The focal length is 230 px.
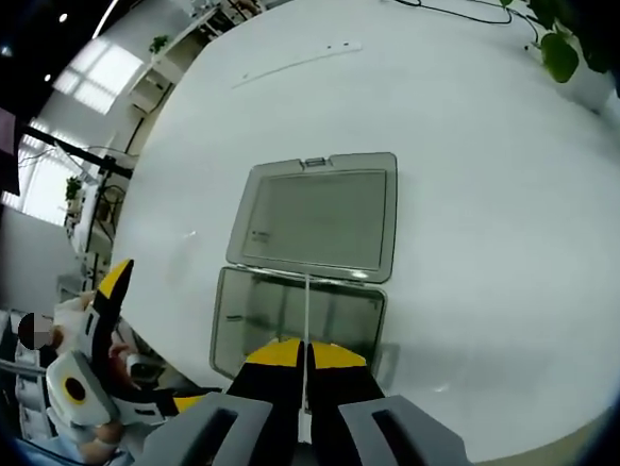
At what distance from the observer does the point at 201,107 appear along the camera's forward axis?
1.469 feet

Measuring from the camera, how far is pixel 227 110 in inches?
15.12

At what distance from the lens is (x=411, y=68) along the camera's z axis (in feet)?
0.77

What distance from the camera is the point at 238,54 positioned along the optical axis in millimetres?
476

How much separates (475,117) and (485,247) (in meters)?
0.15

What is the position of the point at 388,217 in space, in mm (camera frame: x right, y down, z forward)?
(64, -13, 175)

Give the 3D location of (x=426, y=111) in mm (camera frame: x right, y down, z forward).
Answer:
(138, -145, 212)

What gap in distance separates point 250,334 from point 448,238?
23.1cm

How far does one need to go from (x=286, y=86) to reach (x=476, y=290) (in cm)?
39.2

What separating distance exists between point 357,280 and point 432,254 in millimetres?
78

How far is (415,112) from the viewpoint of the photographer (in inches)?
8.59

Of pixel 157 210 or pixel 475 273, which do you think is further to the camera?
pixel 157 210

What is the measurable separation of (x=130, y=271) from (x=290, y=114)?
0.951ft

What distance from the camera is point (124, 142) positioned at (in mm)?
3031

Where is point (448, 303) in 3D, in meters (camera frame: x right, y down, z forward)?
(0.121, 0.061, 0.163)

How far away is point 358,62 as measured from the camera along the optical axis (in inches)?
10.87

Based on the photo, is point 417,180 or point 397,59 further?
point 397,59

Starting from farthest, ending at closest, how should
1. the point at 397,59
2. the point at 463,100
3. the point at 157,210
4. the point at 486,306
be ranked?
the point at 157,210 > the point at 397,59 > the point at 463,100 > the point at 486,306

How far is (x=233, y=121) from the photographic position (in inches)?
14.11

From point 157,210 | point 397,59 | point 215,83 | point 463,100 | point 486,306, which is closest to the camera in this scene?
point 486,306

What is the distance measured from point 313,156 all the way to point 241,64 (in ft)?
1.38

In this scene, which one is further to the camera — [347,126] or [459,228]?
[347,126]

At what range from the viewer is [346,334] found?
7.56 inches
